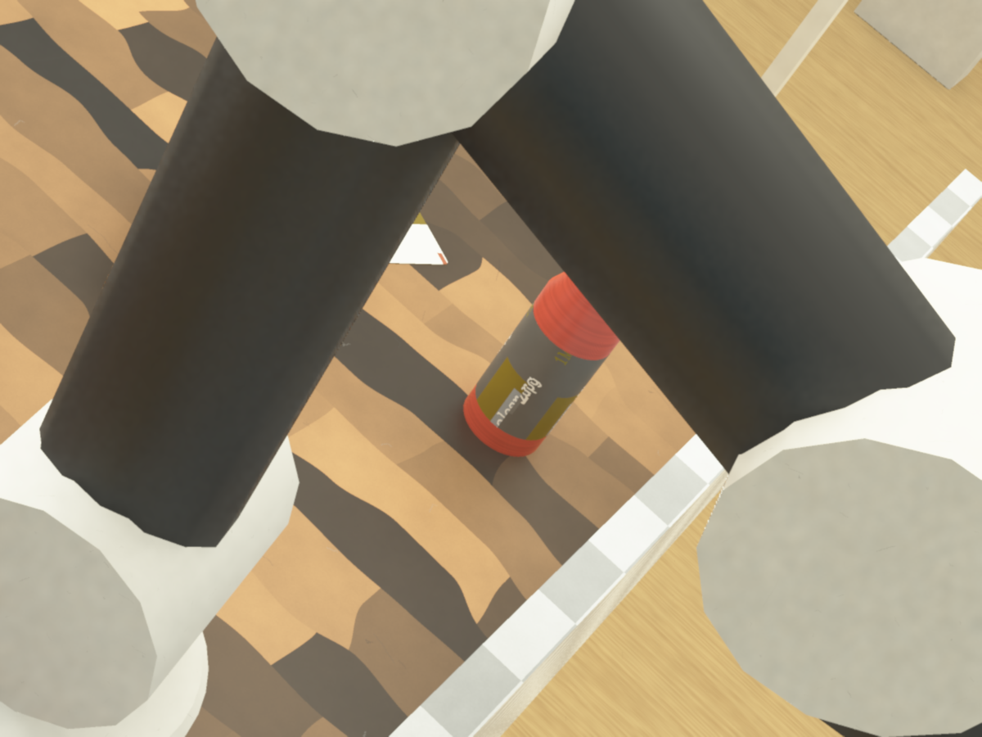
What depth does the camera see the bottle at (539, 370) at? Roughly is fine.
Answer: 91 cm
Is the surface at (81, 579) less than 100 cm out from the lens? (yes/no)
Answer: yes
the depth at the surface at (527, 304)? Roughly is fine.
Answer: 106 cm
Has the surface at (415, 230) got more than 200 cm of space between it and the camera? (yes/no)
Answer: no
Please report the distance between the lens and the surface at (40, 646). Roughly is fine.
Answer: 60 cm
